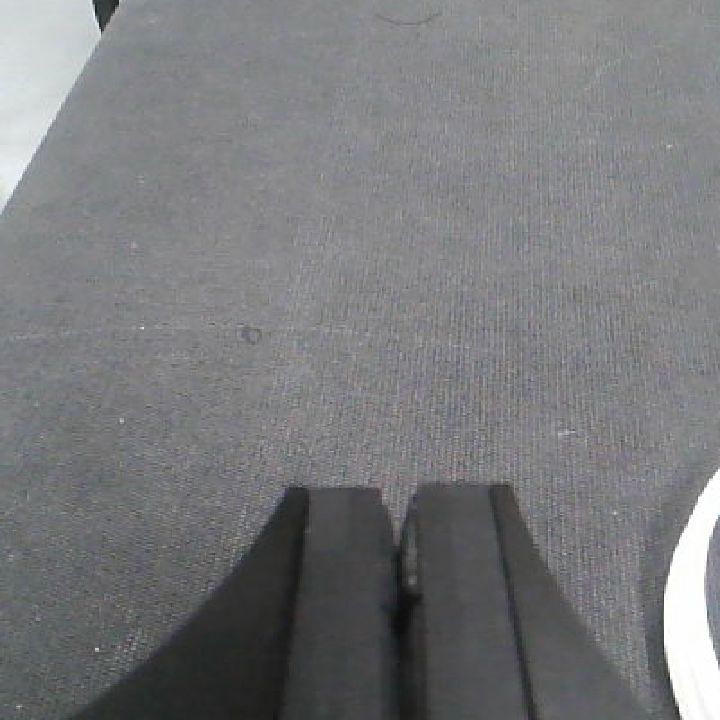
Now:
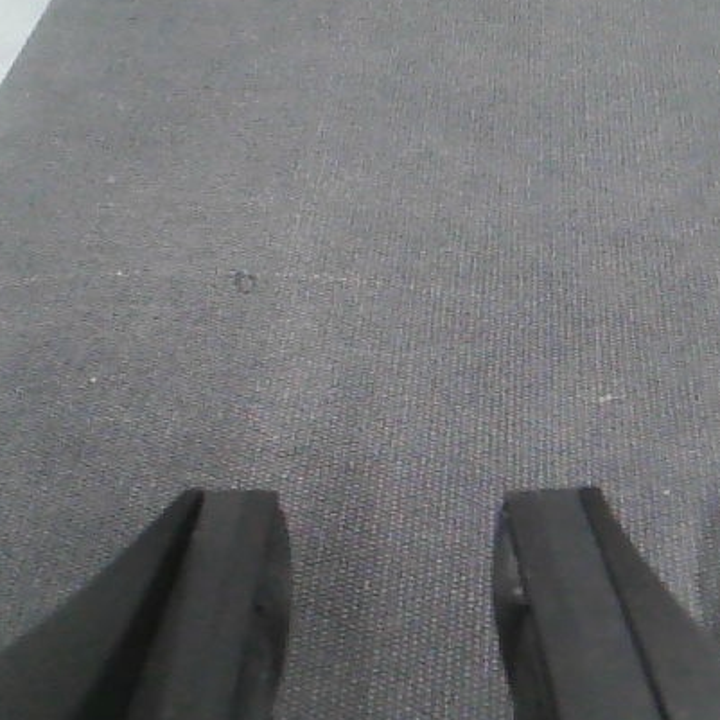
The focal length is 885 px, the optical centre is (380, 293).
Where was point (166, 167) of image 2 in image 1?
[181, 234]
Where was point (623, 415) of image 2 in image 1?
[579, 448]
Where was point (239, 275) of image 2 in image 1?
[247, 328]
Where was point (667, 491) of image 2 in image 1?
[615, 511]
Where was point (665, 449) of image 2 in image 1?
[613, 476]
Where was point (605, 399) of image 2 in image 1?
[564, 433]
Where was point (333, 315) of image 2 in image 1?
[328, 362]
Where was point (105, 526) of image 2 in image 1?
[133, 545]
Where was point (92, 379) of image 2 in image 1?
[120, 420]
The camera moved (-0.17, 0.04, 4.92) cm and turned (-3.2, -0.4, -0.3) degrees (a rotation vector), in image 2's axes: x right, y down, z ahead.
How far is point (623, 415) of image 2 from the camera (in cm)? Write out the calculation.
In image 1: (579, 448)
Lens distortion: small
Corrected for the turn = (579, 448) rotated by (3.2, 0.4, 0.3) degrees = (583, 399)
Disparity in x = 583 - 623 = -40 px
Pixels from centre = 583 - 380 = 203 px
Depth = (focal length · move right - pixels from centre · move ahead) / disparity = (885 · (-0.17) - 203 · 4.92) / (-40) = (-150.45 - 998.76) / (-40) = -1149.21 / (-40) = 28.7 cm
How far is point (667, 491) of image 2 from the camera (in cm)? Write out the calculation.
In image 1: (615, 511)
Lens distortion: small
Corrected for the turn = (615, 511) rotated by (3.2, 0.4, 0.3) degrees = (618, 461)
Disparity in x = 618 - 667 = -49 px
Pixels from centre = 618 - 380 = 238 px
Depth = (focal length · move right - pixels from centre · move ahead) / disparity = (885 · (-0.17) - 238 · 4.92) / (-49) = (-150.45 - 1170.96) / (-49) = -1321.41 / (-49) = 27.0 cm
